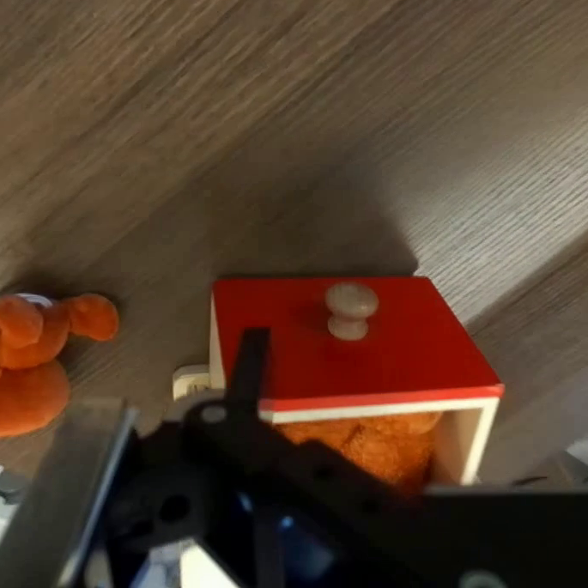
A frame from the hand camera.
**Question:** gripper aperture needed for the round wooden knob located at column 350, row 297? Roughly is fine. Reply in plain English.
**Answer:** About 19 mm.

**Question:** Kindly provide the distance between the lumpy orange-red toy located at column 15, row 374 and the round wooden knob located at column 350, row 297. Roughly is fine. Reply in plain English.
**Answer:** Approximately 154 mm.

